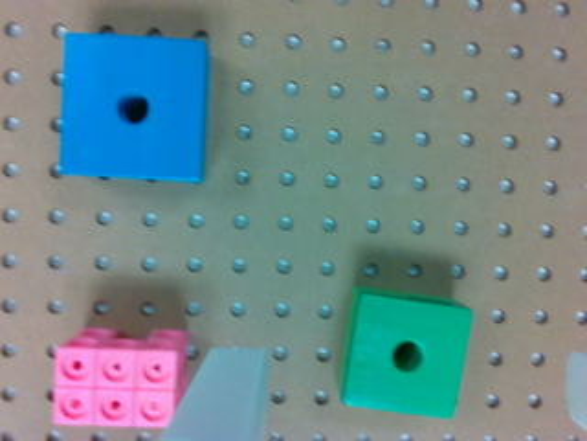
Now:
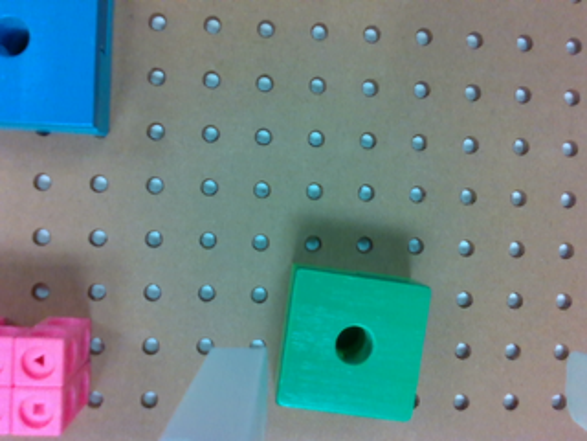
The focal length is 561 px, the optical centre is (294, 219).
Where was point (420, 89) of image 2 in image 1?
[466, 139]
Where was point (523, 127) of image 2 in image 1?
[553, 171]
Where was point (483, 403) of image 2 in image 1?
[511, 402]
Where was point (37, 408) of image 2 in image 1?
[153, 405]
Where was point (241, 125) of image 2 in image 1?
[312, 171]
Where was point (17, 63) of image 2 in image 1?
[138, 128]
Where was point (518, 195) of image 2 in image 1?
[547, 228]
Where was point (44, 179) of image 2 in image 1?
[151, 217]
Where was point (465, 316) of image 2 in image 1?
[498, 331]
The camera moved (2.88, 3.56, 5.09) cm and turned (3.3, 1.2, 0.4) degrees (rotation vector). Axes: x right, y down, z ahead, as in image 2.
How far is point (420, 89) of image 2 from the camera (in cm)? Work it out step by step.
In image 1: (466, 139)
Lens distortion: small
Without the rotation = (466, 139) rotated by (-3.3, -1.2, -0.4) degrees = (452, 171)
Parallax in y = 171 − 89 = 82 px
Pixels from centre = 171 − 219 = -48 px
Depth = (focal length × move down − pixels from centre × move ahead) ÷ parallax = (561 × 3.56 − (-48) × 5.09) ÷ 82 = (1997.16 − (-244.32)) ÷ 82 = 2241.48 ÷ 82 = 27.3 cm
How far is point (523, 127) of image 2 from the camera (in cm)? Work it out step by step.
In image 1: (553, 171)
Lens distortion: small
Without the rotation = (553, 171) rotated by (-3.3, -1.2, -0.4) degrees = (538, 202)
Parallax in y = 202 − 127 = 75 px
Pixels from centre = 202 − 219 = -17 px
Depth = (focal length × move down − pixels from centre × move ahead) ÷ parallax = (561 × 3.56 − (-17) × 5.09) ÷ 75 = (1997.16 − (-86.53)) ÷ 75 = 2083.69 ÷ 75 = 27.8 cm
